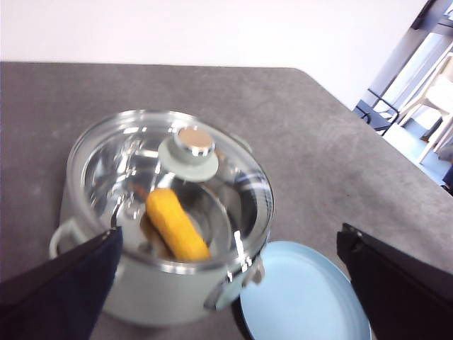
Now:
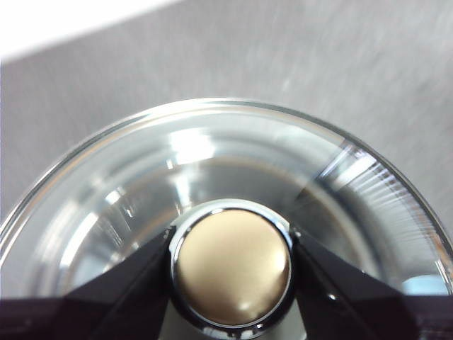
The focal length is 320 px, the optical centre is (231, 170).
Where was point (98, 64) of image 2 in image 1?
[95, 84]
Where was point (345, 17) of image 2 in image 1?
[267, 107]
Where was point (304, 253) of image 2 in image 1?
on the gripper
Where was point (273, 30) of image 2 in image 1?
[221, 100]
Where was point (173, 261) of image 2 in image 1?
moved
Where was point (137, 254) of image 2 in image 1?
on the gripper
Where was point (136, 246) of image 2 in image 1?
[146, 145]
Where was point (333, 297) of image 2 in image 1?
on the gripper
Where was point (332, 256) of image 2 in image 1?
on the gripper
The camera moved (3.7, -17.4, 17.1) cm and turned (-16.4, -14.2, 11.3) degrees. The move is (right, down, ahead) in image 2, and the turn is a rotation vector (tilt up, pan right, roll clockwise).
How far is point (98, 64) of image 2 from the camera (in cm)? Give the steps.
Same point in image 1: (95, 84)
Lens distortion: small
Without the rotation = (95, 84) rotated by (16.4, 14.2, -11.3) degrees = (148, 10)
Parallax in y = 10 - 64 = -54 px
Pixels from centre = 10 - 170 = -160 px
Depth = (focal length * move down - pixels from centre * move ahead) / parallax = (320 * (-17.4) - (-160) * 17.1) / (-54) = (-5568 - (-2736)) / (-54) = -2832 / (-54) = 52.4 cm
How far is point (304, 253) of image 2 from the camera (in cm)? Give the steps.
Same point in image 1: it moves with the camera, so can't triangulate
Estimated depth ≈ 10.4 cm
